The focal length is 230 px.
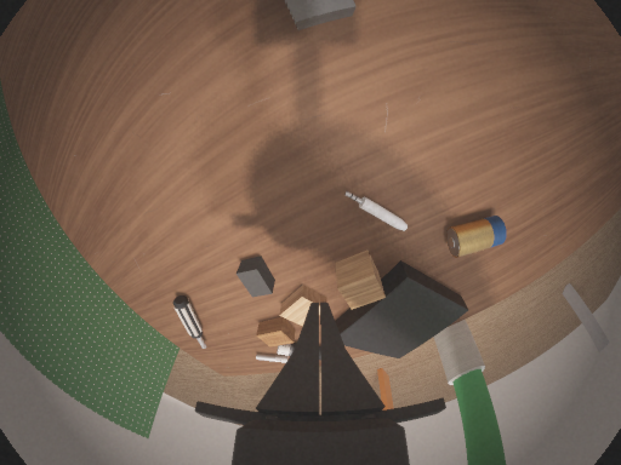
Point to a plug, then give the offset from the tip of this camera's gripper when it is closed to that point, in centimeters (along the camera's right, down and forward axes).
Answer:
(379, 212), offset (4.3, -5.7, 2.3)

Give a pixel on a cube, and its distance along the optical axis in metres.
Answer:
(359,280), 0.162 metres

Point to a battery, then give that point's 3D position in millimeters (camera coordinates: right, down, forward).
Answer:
(476,235), at (129, 2, 146)

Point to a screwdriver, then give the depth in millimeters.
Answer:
[188,319], 225 millimeters

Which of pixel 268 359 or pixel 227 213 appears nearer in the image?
pixel 227 213

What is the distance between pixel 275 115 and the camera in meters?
0.129

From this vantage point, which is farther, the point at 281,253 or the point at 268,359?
the point at 268,359

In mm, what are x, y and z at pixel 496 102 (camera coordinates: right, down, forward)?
(137, -96, 109)

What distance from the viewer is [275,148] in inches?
5.57

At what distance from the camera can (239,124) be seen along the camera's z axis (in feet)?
0.434

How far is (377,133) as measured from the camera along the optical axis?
133 millimetres

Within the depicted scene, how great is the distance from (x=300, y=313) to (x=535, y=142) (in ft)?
0.894

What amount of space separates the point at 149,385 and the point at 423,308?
2.043 feet

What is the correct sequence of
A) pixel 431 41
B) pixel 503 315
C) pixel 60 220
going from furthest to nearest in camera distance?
pixel 503 315
pixel 60 220
pixel 431 41

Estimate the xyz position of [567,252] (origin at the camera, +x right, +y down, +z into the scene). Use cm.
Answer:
(37.6, 2.9, 18.0)

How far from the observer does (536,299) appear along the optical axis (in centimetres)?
117.8

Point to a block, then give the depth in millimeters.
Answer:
(300, 304), 200 millimeters

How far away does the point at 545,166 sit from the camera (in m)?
0.127

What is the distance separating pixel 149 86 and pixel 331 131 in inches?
5.44

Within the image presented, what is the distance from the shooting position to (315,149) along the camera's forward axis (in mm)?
141

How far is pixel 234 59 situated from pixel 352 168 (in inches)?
4.21

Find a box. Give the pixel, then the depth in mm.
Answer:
(402,314), 195 mm

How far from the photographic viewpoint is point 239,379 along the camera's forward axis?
6.095ft
